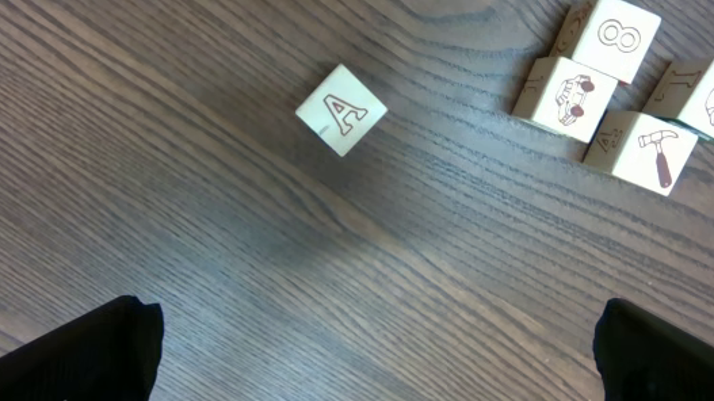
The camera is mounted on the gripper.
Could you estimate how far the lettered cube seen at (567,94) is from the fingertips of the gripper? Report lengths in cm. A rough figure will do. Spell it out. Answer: fifteen centimetres
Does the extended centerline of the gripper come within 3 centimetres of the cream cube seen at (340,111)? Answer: yep
